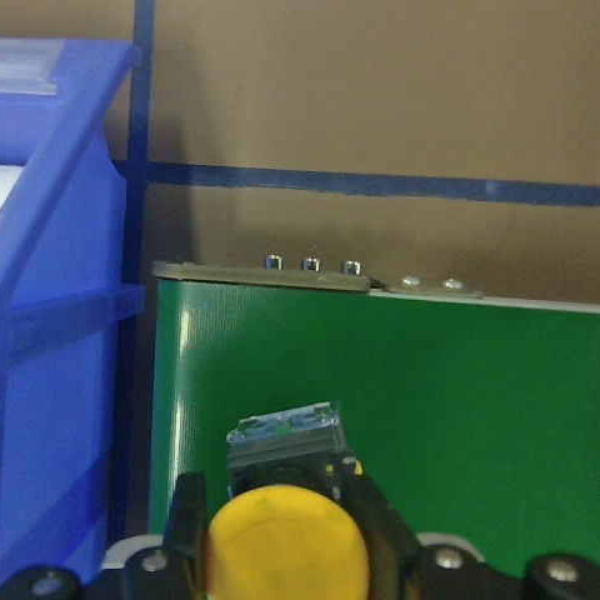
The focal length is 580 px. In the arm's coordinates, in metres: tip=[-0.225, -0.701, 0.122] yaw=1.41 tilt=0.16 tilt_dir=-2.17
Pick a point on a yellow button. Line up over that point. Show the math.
Yellow button: at (283, 543)
Where the gripper would land: (274, 510)
Gap right in the image ≈ 0.004 m
Gap up in the image ≈ 0.003 m
Image right, in the arm's axes = (cos(yaw), sin(yaw)) = (cos(1.41), sin(1.41)) = (0.160, 0.987)
Image up, in the arm's axes = (-sin(yaw), cos(yaw)) = (-0.987, 0.160)
Move = gap right × image right + gap up × image up = 0.004 × (0.160, 0.987) + 0.003 × (-0.987, 0.160) = (-0.002, 0.004) m
Target = tip + move = (-0.225, -0.701) + (-0.002, 0.004) = (-0.227, -0.697) m
Distance to move = √((-0.002)² + 0.004²) = 0.004 m
Lined up to begin with (within 0.02 m)? 0.004 < 0.02, so yes
